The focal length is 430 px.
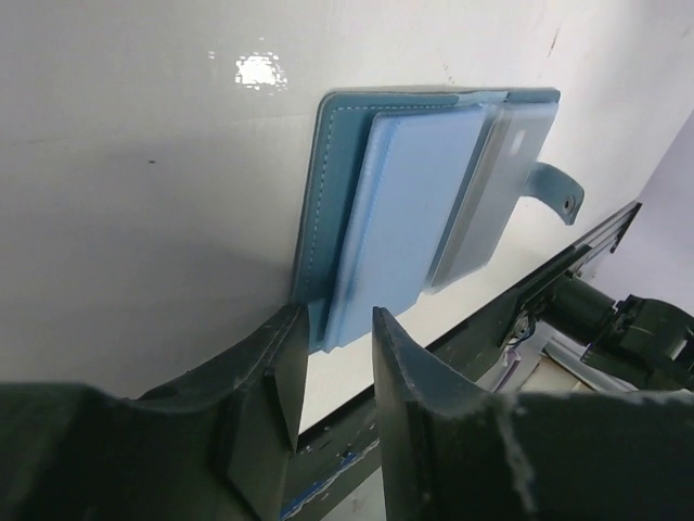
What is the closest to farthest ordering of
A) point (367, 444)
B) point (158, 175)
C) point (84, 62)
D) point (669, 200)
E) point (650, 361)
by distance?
point (84, 62) < point (158, 175) < point (367, 444) < point (650, 361) < point (669, 200)

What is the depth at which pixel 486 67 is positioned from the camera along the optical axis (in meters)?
0.157

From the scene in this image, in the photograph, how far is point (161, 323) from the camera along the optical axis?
0.114m

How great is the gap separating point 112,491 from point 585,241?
567mm

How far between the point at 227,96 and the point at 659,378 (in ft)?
1.488

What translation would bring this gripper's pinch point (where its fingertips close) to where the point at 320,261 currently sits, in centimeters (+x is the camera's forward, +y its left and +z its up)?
(-0.3, 0.6, 1.7)

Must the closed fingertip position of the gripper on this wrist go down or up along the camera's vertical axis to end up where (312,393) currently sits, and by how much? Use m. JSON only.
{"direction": "down", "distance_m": 0.045}

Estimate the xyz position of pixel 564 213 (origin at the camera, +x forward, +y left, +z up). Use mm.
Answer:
(227, -114, 28)

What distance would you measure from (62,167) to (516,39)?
0.524 ft

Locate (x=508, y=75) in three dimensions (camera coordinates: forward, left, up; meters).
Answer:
(0.171, -0.064, 0.077)

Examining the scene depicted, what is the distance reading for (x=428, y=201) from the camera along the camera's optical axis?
163mm

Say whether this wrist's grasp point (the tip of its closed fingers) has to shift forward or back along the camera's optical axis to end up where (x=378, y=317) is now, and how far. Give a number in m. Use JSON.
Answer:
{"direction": "back", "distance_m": 0.023}

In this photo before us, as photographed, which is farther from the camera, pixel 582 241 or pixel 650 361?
pixel 582 241

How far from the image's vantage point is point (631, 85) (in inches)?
11.74

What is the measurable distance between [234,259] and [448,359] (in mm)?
267

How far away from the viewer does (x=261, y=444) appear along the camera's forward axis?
76 millimetres

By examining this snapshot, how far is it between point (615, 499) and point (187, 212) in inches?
3.79

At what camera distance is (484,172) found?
0.612 ft

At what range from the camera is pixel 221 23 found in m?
0.083

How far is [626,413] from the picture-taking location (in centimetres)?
3.3

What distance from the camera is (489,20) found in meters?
0.143

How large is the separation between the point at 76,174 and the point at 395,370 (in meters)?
0.073

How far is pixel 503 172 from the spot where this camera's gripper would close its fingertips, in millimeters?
111

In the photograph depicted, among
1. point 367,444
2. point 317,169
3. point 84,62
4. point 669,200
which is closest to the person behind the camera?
point 84,62

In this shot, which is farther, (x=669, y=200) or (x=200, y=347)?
(x=669, y=200)

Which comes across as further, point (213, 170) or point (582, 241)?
point (582, 241)

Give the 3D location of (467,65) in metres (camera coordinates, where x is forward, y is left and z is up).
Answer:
(0.149, -0.041, 0.070)
